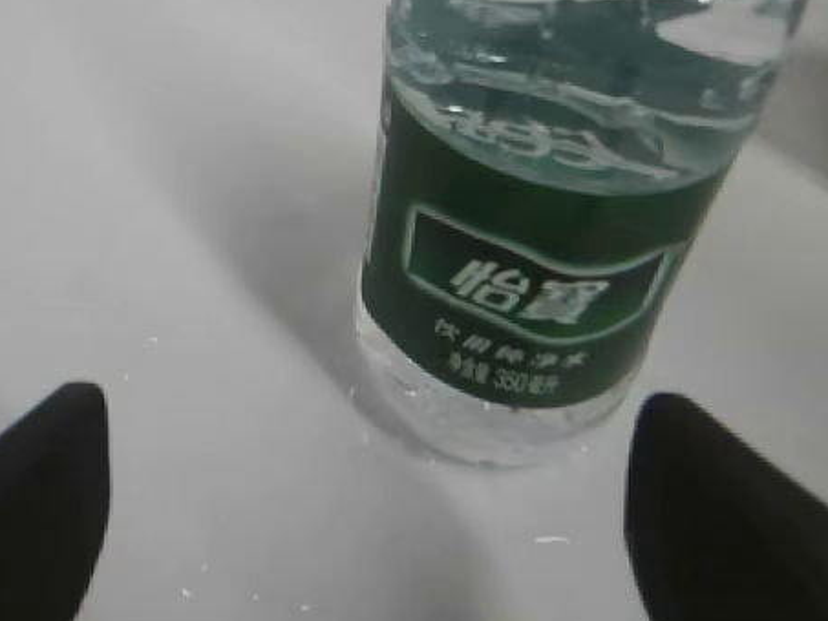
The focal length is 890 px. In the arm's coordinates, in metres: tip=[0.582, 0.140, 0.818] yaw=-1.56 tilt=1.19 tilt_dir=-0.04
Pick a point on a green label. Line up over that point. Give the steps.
Green label: at (521, 287)
Going straight down, the gripper lands at: (343, 585)
Error right in the image ≈ 0.018 m
Error up in the image ≈ 0.019 m
Image right, in the arm's axes = (cos(yaw), sin(yaw)) = (cos(-1.56), sin(-1.56)) = (0.011, -1.000)
Image up, in the arm's axes = (-sin(yaw), cos(yaw)) = (1.000, 0.011)
Move = error right * image right + error up * image up = 0.018 * (0.011, -1.000) + 0.019 * (1.000, 0.011) = (0.019, -0.018) m
New position = tip + move = (0.582, 0.140) + (0.019, -0.018) = (0.601, 0.122) m
Distance to move = sqrt(0.019^2 + (-0.018)^2) = 0.026 m
Lined up already (within 0.02 m)? 0.026 >= 0.02, so no
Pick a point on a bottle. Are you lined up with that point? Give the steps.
Bottle: at (514, 223)
Going straight down, the gripper lands at: (343, 585)
Error right in the image ≈ 0.014 m
Error up in the image ≈ 0.020 m
Image right, in the arm's axes = (cos(yaw), sin(yaw)) = (cos(-1.56), sin(-1.56)) = (0.011, -1.000)
Image up, in the arm's axes = (-sin(yaw), cos(yaw)) = (1.000, 0.011)
Move = error right * image right + error up * image up = 0.014 * (0.011, -1.000) + 0.020 * (1.000, 0.011) = (0.020, -0.014) m
New position = tip + move = (0.582, 0.140) + (0.020, -0.014) = (0.602, 0.126) m
Distance to move = sqrt(0.020^2 + (-0.014)^2) = 0.024 m
Lined up (within 0.02 m)? 0.024 >= 0.02, so no
